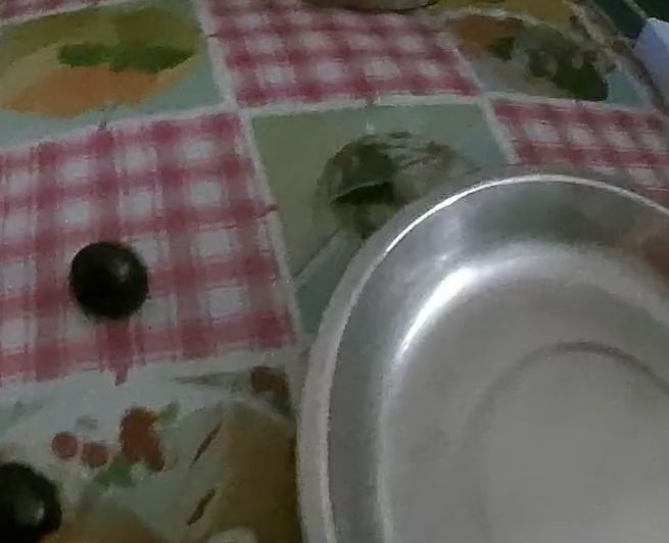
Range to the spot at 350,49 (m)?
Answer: 0.318 metres.
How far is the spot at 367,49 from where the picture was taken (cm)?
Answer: 32.0 centimetres.
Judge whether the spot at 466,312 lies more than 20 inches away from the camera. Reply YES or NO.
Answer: NO.
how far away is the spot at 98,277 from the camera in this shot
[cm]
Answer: 19.9 centimetres.
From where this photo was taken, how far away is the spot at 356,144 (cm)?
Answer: 27.7 centimetres.
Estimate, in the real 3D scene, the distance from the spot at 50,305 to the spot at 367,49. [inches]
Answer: 8.2 inches.
